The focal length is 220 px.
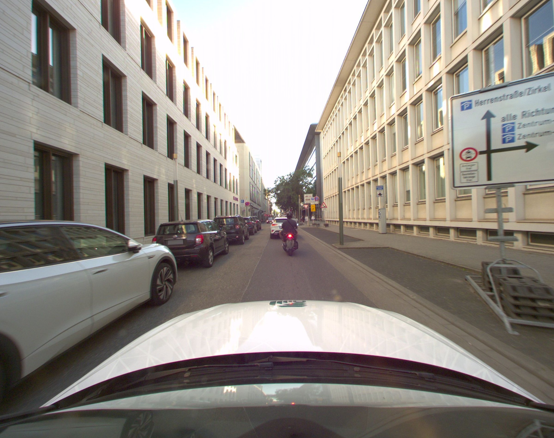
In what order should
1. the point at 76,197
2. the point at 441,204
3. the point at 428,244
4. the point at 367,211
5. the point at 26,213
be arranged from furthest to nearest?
the point at 367,211, the point at 441,204, the point at 428,244, the point at 76,197, the point at 26,213

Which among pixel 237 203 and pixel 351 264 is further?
pixel 237 203

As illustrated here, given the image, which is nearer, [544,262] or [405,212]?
[544,262]

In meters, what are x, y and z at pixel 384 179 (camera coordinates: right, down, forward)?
(7.67, -2.73, 15.53)

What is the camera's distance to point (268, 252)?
9.67 meters

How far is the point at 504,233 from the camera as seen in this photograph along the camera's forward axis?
7.24 metres

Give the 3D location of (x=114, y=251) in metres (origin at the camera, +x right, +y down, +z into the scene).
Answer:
(-2.25, 0.45, 3.20)

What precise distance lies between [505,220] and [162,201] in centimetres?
1497

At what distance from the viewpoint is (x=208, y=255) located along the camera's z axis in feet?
22.7

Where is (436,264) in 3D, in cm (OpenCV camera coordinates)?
(448, 127, 615)

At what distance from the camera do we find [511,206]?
22.0 feet

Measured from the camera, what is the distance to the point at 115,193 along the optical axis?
9.94 metres

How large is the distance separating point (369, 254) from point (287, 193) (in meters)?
41.5

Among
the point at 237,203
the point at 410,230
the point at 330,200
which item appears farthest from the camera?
the point at 237,203

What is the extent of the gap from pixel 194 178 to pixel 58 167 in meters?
10.1

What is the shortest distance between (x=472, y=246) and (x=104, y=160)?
13.9 meters

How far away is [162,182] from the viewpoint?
42.2 feet

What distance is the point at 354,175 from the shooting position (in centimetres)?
2086

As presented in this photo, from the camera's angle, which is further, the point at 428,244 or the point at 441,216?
the point at 441,216

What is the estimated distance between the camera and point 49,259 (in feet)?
7.50

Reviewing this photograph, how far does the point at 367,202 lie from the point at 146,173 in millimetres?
15646

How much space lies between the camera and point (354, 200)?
859 inches

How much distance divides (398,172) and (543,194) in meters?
7.39
